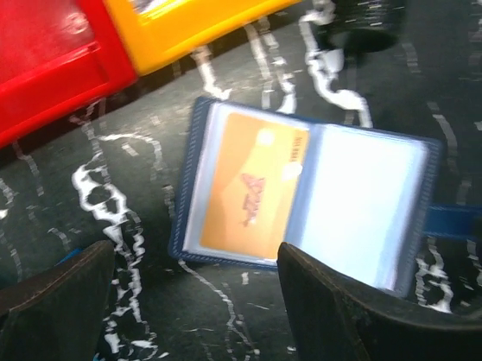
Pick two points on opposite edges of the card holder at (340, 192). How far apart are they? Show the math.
Actual size ≈ 15.8 cm
Opposite edges: (182, 176), (424, 221)
Apparent size = √((424 - 182)² + (221 - 176)²) = 246 px
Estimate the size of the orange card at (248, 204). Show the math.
Actual size ≈ 8.6 cm
Opposite edges: (237, 252), (269, 122)
Apparent size = √((269 - 237)² + (252 - 122)²) = 134 px
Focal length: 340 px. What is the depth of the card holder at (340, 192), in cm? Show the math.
Depth = focal length × actual size / apparent size = 340 × 15.8 / 246 = 21.8 cm
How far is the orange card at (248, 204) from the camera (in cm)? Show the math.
Depth = focal length × actual size / apparent size = 340 × 8.6 / 134 = 21.8 cm
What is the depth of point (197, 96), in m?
0.21
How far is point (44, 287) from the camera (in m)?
0.09
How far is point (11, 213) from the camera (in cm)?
21.4
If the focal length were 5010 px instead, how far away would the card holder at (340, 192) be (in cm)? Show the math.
Depth = focal length × actual size / apparent size = 5010 × 15.8 / 246 = 321.8 cm
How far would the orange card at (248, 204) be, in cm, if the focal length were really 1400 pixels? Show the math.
Depth = focal length × actual size / apparent size = 1400 × 8.6 / 134 = 89.9 cm
